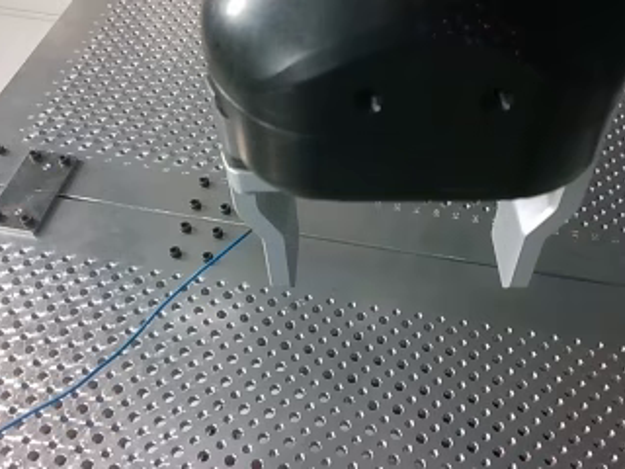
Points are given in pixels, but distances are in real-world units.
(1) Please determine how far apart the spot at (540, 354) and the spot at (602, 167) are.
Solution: Approximately 10.2 in
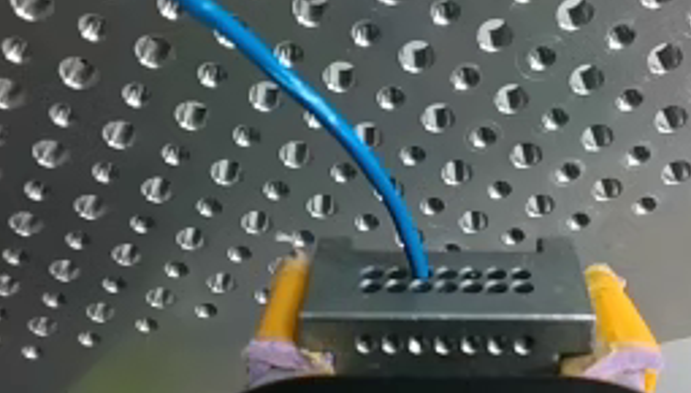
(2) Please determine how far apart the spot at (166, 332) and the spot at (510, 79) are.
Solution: Approximately 5.6 in
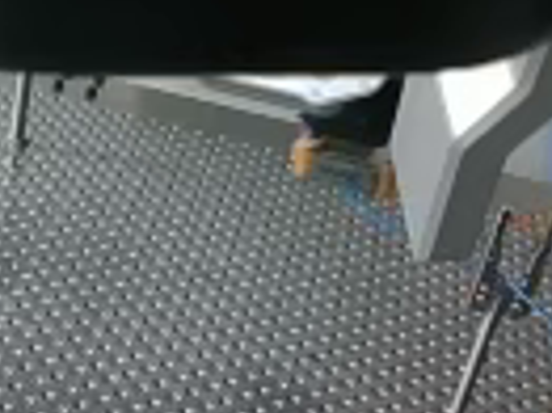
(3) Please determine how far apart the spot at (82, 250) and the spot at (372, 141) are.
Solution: Approximately 8.6 in
